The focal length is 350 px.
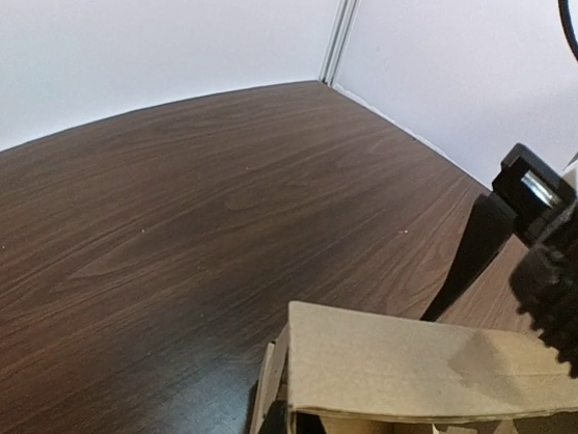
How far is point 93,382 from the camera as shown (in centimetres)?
19.7

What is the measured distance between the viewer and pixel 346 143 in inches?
20.12

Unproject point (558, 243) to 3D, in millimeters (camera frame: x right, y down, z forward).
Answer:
(60, 5, 62)

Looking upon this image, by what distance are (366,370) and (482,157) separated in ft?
1.96

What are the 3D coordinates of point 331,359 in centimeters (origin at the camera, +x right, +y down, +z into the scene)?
(1.2, 4.0, 9.3)

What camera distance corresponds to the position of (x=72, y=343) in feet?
0.69

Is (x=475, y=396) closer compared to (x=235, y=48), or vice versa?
(x=475, y=396)

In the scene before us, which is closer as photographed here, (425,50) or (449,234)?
(449,234)

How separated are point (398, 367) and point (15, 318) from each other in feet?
0.90

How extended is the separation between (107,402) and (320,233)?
25.2 cm

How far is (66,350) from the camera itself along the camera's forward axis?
206mm

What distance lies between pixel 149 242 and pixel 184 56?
0.33 metres

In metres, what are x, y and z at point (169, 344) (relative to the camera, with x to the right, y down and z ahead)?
(-0.088, 0.091, 0.235)

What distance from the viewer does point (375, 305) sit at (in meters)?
0.30

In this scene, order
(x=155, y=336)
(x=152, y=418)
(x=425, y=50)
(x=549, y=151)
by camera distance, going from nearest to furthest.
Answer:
(x=152, y=418) → (x=155, y=336) → (x=549, y=151) → (x=425, y=50)

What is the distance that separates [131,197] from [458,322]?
34.9 cm

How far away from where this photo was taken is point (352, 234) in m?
0.37

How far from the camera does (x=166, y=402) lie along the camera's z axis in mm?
201

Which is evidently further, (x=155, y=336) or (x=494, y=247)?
(x=155, y=336)

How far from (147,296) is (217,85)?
16.15 inches

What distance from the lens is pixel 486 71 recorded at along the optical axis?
502mm

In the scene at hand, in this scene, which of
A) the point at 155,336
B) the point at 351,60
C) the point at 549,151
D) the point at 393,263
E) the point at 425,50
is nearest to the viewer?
the point at 155,336

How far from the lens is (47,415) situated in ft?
0.55
